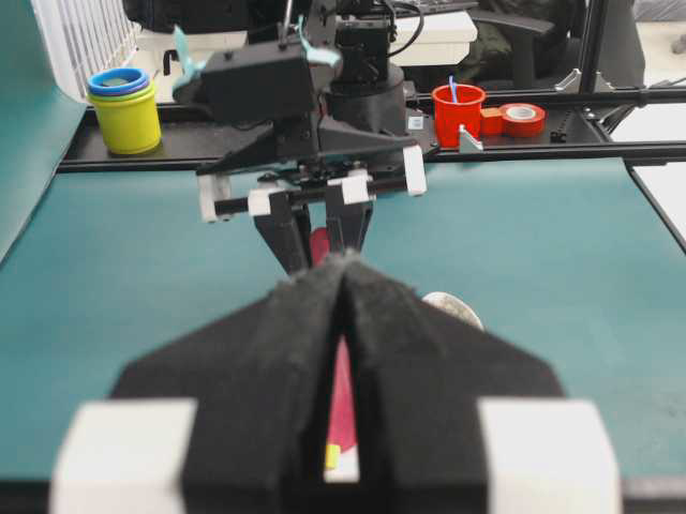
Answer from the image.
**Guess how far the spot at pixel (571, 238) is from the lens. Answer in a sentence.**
From where the picture was taken, the spot at pixel (571, 238) is about 649 mm away.

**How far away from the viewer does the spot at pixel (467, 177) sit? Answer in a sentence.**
In camera coordinates, the spot at pixel (467, 177) has a depth of 749 mm.

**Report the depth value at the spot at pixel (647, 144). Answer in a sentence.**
The distance between the lens and the spot at pixel (647, 144) is 813 mm.

